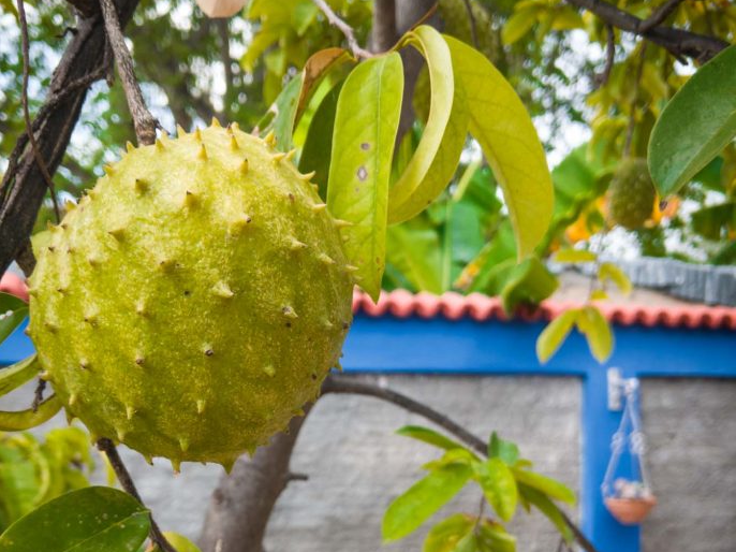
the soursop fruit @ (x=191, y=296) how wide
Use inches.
Maybe 6.5 in.
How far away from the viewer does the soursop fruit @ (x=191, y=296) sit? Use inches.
I'd estimate 28.8 in.
